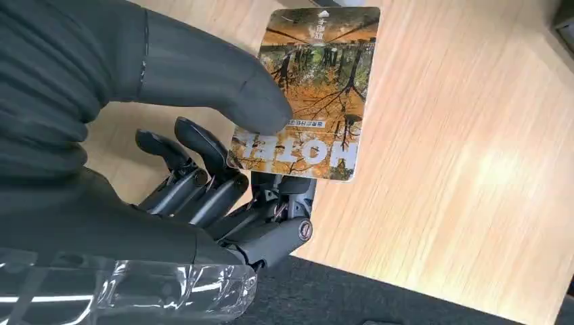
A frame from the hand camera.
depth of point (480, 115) 10.2 inches
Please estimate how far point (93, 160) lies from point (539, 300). 18.3 inches
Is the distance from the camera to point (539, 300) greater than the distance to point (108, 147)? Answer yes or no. yes
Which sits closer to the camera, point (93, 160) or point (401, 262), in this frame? point (93, 160)
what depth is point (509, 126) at 10.9 inches
